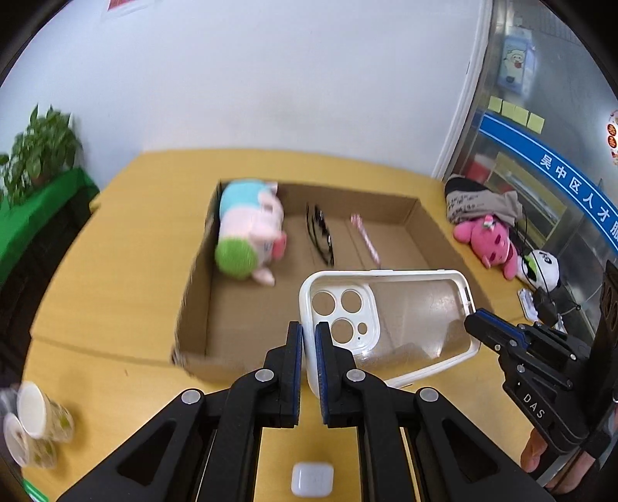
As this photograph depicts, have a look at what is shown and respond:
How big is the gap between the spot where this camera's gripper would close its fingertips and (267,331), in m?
0.184

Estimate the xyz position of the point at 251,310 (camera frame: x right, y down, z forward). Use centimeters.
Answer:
(-7.5, 6.0, 31.8)

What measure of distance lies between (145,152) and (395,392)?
3.389ft

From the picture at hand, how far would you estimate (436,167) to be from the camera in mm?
964

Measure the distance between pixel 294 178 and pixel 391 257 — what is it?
14.43 inches

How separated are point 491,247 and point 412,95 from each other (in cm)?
67.3

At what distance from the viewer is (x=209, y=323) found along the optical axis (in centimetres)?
29.1

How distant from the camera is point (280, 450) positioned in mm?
201

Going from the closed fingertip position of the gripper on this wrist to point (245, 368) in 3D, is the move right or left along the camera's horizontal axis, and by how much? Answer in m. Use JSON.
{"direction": "left", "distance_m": 0.051}

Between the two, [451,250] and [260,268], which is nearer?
[260,268]

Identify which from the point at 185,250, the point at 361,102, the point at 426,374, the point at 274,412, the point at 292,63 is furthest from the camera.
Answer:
the point at 361,102

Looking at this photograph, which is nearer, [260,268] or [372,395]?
[372,395]

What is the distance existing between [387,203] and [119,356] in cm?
57.7

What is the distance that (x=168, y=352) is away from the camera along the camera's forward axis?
0.833 ft

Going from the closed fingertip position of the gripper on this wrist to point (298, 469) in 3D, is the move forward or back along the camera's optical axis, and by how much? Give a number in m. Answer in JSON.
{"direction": "forward", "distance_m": 0.044}

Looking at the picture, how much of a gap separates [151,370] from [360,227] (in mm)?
457

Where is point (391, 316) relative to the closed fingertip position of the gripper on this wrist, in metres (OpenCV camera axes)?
(0.057, -0.002, 0.017)

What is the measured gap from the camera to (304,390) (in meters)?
0.258

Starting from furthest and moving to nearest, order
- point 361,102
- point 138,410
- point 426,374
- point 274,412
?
point 361,102 → point 138,410 → point 426,374 → point 274,412

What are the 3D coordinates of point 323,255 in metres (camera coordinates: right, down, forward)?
(0.031, -0.020, 0.417)

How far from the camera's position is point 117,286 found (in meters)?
0.297

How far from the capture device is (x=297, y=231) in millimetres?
458

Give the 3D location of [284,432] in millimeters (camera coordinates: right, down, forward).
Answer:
(-23, 185, 217)

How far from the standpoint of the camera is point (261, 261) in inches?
12.95

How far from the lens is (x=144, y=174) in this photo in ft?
1.856

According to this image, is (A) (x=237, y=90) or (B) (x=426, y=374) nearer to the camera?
(B) (x=426, y=374)

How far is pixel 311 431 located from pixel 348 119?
3.077 feet
